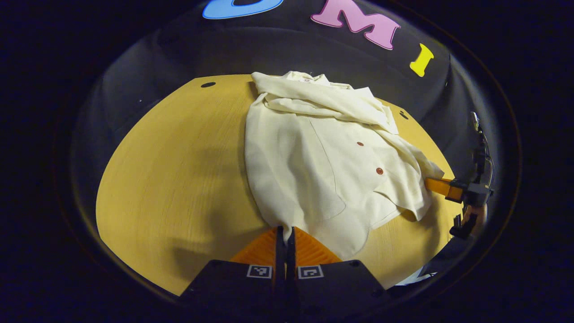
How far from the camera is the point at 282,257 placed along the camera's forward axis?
3.21 inches

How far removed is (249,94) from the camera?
0.331 m

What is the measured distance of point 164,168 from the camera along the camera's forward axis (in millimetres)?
165

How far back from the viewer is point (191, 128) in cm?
22.6

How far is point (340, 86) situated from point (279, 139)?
431 mm

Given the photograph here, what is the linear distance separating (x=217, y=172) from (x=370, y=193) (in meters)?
0.216

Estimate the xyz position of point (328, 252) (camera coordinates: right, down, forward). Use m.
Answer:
(0.031, 0.076, 0.087)

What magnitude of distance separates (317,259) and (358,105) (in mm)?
343

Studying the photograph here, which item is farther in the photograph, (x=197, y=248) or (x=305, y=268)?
(x=197, y=248)

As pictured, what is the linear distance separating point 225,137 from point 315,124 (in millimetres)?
164

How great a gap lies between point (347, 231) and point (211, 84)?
22.99 inches

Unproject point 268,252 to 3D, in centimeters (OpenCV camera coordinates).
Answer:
(-1.3, 7.3, 8.6)

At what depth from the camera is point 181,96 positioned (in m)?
0.322

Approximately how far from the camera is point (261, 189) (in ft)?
0.519

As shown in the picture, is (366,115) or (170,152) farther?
(366,115)

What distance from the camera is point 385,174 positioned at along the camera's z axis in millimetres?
204

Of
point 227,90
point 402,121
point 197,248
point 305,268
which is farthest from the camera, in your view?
point 402,121

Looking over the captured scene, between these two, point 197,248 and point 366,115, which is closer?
point 197,248

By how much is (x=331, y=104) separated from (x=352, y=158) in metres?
0.146

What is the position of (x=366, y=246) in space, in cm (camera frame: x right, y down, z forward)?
(10.0, 11.5, 13.1)

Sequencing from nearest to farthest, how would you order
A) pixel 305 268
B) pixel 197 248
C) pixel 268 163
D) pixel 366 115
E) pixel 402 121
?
pixel 305 268 → pixel 197 248 → pixel 268 163 → pixel 366 115 → pixel 402 121

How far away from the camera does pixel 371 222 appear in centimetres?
15.1

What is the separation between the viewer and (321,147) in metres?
0.220
